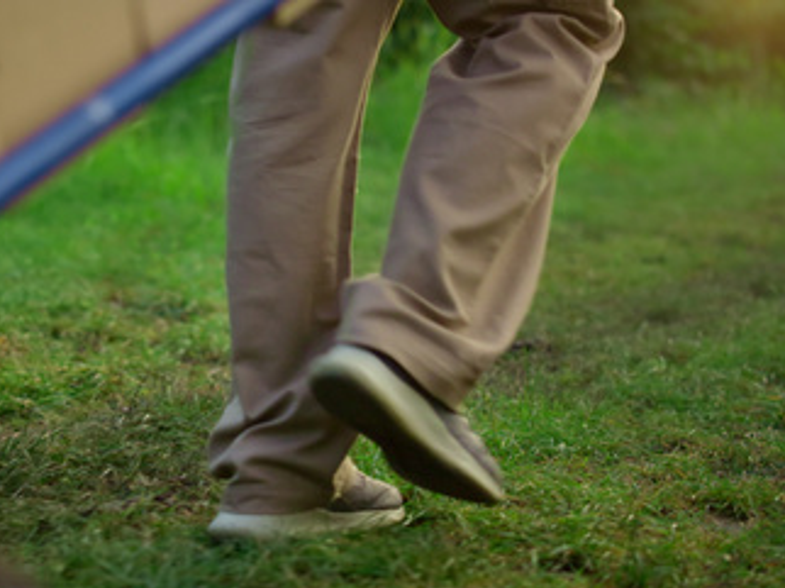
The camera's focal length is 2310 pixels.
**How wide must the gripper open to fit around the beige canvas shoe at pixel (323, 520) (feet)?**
0.3 feet

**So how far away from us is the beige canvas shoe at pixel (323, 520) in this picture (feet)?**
9.5 feet

